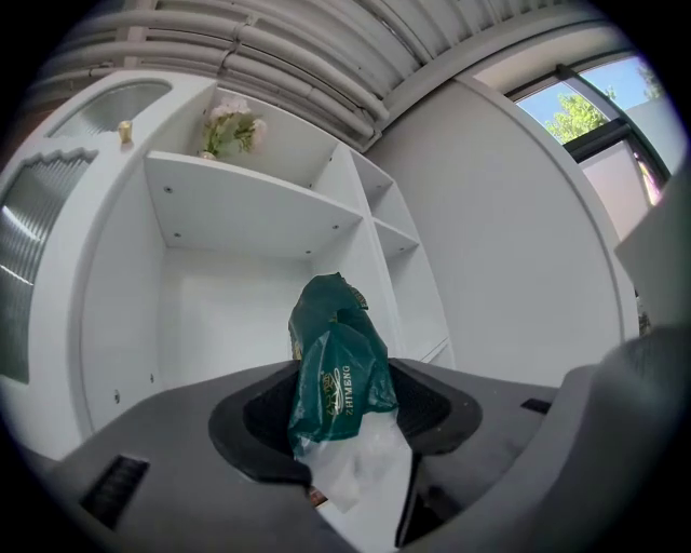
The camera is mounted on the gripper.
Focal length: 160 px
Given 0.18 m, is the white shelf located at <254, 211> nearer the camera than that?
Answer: nope
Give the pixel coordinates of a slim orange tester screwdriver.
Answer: no slim orange tester screwdriver in view
